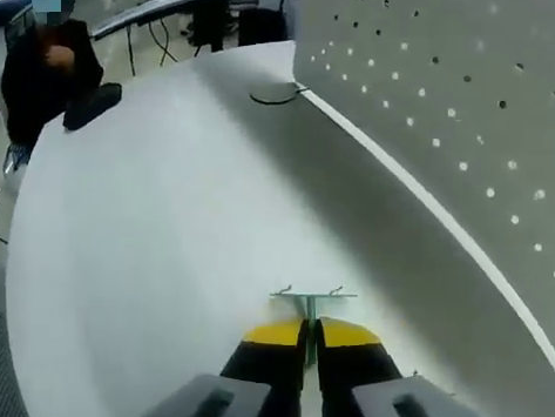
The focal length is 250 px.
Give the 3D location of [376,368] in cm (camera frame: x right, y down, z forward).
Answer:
(2.9, 5.0, 6.1)

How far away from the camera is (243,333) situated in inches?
4.72

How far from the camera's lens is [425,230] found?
15.6cm

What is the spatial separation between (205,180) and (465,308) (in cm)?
20.8

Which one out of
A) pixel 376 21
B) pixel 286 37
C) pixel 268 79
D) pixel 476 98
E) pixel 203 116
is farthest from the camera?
pixel 286 37

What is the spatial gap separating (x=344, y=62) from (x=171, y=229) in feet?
0.638

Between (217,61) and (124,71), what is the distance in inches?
104.35

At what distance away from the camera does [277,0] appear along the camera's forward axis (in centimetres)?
174.0

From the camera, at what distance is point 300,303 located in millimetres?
130

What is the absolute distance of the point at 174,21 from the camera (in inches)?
109.50

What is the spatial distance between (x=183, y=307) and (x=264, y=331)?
0.210ft

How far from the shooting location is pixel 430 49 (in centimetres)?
11.1

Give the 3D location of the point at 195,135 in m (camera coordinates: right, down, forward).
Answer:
(-0.079, -0.068, 0.219)

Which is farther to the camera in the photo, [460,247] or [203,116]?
[203,116]

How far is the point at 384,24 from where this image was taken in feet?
0.426

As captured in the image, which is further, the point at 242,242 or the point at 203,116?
the point at 203,116

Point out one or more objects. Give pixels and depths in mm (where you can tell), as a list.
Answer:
- wire hook (311, 295)
- pegboard (481, 66): 86 mm

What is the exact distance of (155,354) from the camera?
0.109 m
